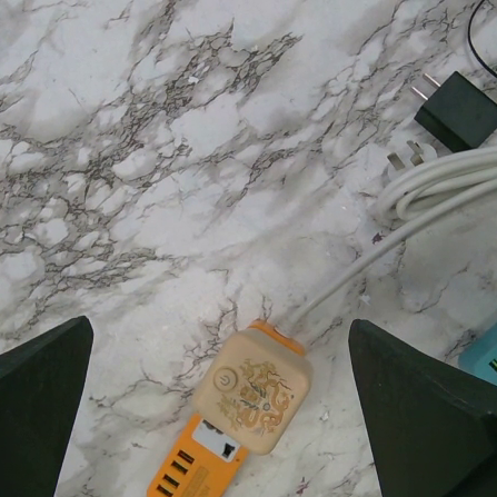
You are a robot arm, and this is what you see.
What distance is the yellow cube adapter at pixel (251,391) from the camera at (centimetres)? Approximately 25.2 cm
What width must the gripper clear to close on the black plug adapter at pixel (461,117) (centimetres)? Approximately 4.7 cm
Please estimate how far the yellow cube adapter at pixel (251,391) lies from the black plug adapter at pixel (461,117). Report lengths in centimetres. Approximately 23.3 cm
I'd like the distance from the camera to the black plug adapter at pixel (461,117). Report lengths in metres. Approximately 0.297 m
